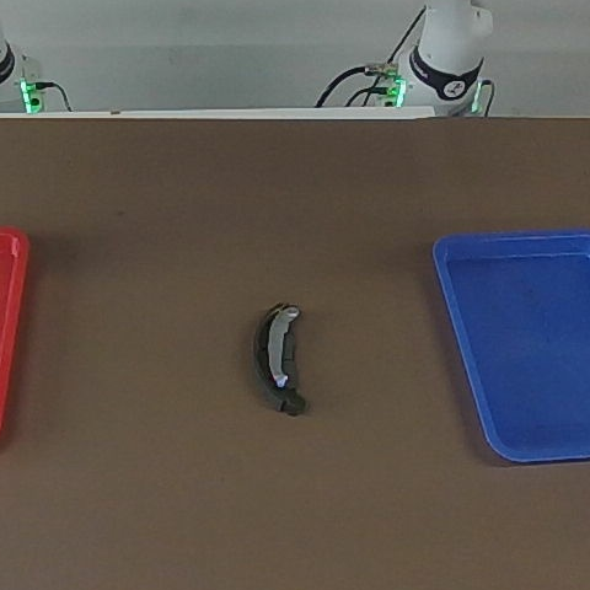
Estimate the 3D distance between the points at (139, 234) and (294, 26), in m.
0.98
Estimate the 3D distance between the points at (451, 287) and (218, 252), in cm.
32.8
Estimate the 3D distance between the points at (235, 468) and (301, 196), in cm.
44.4
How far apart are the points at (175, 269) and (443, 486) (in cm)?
45.1
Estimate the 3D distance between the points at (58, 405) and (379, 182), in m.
0.59
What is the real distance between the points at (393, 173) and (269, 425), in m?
0.47
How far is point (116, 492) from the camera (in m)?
0.88
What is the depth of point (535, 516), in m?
0.88
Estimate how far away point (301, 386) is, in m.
0.96
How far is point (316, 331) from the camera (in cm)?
101.7
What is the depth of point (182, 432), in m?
0.93
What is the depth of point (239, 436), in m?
0.93
